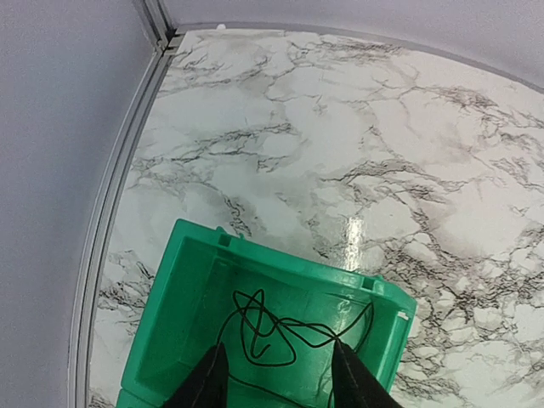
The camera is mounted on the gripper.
[request] How far is the green bin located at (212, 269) from my fingertips?
A) 5.3 centimeters
B) 3.1 centimeters
C) 15.6 centimeters
D) 9.1 centimeters
[reply] C) 15.6 centimeters
